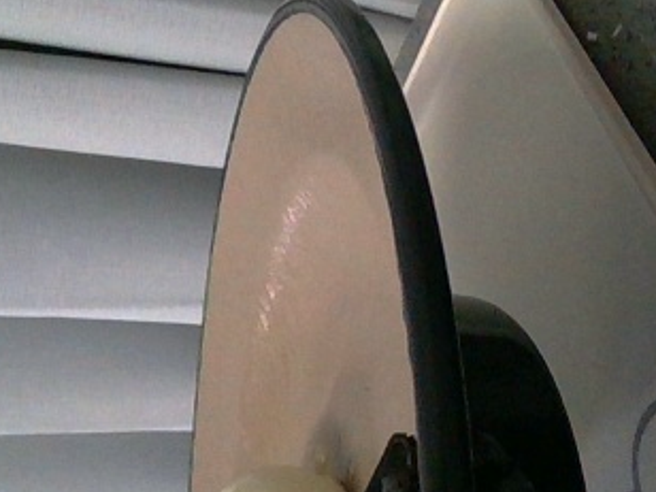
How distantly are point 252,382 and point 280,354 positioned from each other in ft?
0.077

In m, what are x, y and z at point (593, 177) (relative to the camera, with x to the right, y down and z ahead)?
(0.070, -0.018, 0.221)

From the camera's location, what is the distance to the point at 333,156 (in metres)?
0.171

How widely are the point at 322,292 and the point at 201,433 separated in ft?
0.349

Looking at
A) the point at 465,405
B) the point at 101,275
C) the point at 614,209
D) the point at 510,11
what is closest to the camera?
the point at 465,405

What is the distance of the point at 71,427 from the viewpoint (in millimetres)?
514

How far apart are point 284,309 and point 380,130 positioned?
121 mm

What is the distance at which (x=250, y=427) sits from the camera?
0.795 ft

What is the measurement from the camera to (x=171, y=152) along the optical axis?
1.244ft

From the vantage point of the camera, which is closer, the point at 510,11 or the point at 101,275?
the point at 510,11

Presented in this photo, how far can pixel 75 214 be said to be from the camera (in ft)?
1.356

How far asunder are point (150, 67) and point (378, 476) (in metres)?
0.292

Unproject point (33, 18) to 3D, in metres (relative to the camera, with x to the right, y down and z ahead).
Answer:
(-0.109, -0.085, 0.319)

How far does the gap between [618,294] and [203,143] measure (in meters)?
0.221

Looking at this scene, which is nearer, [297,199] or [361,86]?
[361,86]

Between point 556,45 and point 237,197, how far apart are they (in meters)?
0.096

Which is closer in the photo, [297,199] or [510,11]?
[297,199]

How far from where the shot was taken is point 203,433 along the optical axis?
27.3cm

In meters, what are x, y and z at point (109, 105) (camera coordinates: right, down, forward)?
(-0.090, -0.058, 0.353)

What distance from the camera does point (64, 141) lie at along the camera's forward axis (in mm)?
364

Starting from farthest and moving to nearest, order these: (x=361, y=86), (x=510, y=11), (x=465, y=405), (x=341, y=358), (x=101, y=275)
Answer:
(x=101, y=275) > (x=510, y=11) > (x=341, y=358) > (x=361, y=86) > (x=465, y=405)

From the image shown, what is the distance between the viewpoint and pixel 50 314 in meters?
0.428

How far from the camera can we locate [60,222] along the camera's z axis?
1.351 ft
